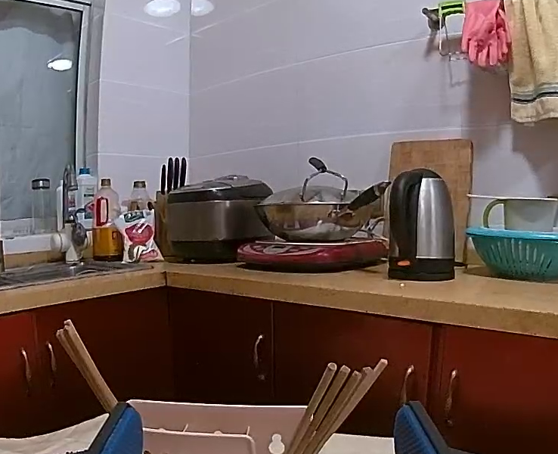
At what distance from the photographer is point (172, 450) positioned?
0.373 metres

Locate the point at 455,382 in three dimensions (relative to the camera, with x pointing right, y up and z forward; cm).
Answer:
(30.4, -25.7, 72.2)

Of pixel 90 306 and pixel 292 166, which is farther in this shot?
pixel 292 166

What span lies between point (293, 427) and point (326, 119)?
49.91 inches

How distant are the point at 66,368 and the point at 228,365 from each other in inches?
15.24

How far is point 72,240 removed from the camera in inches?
56.77

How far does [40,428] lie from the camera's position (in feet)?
2.879

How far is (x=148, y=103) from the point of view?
1837 mm

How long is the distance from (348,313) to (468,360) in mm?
242

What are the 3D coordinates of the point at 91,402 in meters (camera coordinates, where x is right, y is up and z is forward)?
(-0.453, -0.409, 0.995)

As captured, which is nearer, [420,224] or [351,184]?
[420,224]

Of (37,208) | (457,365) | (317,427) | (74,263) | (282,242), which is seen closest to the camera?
(317,427)

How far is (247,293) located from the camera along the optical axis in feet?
3.307

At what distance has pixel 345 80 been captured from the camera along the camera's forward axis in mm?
1498

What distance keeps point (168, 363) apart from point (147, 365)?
0.073m

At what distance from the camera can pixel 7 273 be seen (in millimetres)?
1200

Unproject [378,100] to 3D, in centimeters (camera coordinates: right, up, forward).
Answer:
(31.4, 40.9, 142.9)

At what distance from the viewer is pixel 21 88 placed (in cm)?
156.6

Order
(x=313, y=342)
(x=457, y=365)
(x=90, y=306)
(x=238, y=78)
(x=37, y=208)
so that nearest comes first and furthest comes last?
(x=457, y=365)
(x=313, y=342)
(x=90, y=306)
(x=37, y=208)
(x=238, y=78)

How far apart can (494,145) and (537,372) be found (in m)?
0.756

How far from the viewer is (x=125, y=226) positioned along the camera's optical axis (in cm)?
144.4

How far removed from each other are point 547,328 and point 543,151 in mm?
687

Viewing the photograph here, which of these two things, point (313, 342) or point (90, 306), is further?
point (90, 306)
